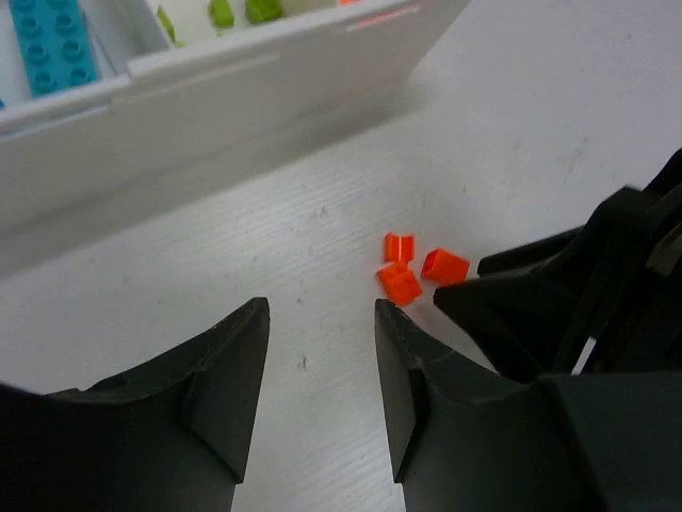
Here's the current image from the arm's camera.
<question>Suppose a sheet of paper hides the photo's right half. Would most of the lime green brick seen at (224, 18) be hidden?</question>
<answer>no</answer>
<question>Would 'it's to the left of the small orange lego seen at (443, 267)' be a correct hint for locating the lime green brick seen at (224, 18) in this photo?</question>
<answer>yes</answer>
<question>If you read the image row by row starting at the top edge, which of the small orange lego seen at (443, 267) or the lime green brick seen at (224, 18) comes up first?</question>
<answer>the lime green brick</answer>
